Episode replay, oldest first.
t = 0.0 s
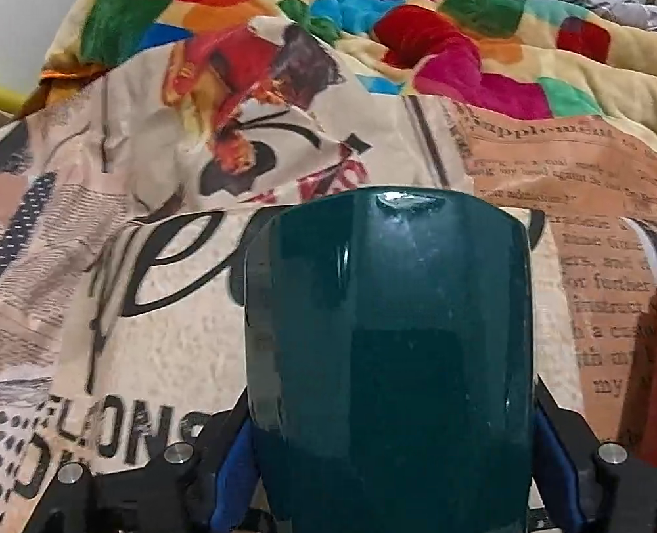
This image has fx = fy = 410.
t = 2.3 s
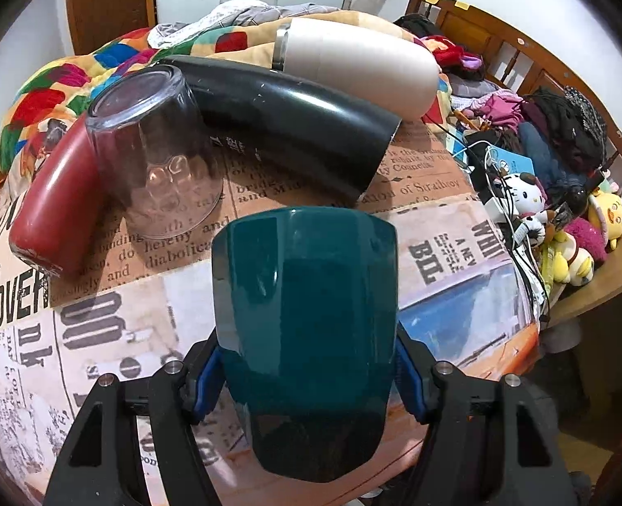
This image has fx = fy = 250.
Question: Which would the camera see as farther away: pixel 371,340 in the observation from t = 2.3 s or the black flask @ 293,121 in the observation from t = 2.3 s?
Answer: the black flask @ 293,121 in the observation from t = 2.3 s

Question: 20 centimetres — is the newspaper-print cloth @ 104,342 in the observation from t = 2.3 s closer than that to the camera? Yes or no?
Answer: yes

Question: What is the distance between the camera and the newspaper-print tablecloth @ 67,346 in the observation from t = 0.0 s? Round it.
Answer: 23 centimetres

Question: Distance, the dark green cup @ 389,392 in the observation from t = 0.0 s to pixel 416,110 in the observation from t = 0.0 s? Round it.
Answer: 30 centimetres

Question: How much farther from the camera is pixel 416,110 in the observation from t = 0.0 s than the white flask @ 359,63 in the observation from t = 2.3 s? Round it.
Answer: 17 centimetres

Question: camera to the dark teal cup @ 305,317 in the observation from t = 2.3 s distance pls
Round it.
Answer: 7 centimetres

